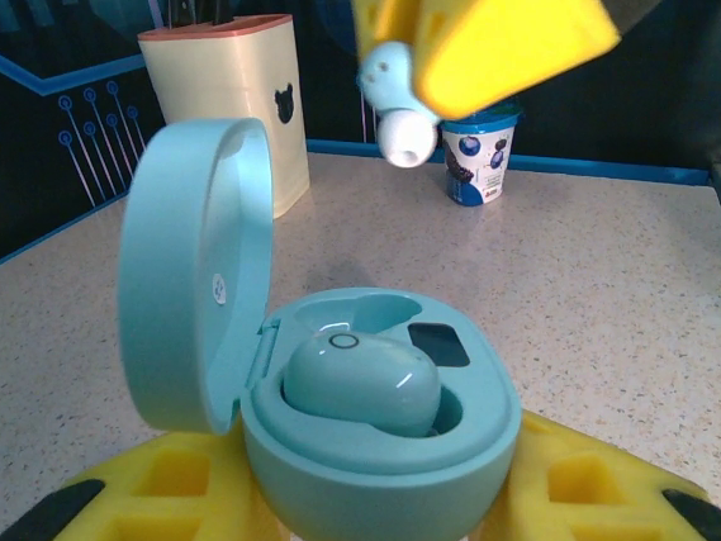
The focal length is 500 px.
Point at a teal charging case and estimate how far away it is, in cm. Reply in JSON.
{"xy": [357, 488], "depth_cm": 5.2}
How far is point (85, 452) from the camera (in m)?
0.309
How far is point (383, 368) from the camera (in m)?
0.062
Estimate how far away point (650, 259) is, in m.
0.444
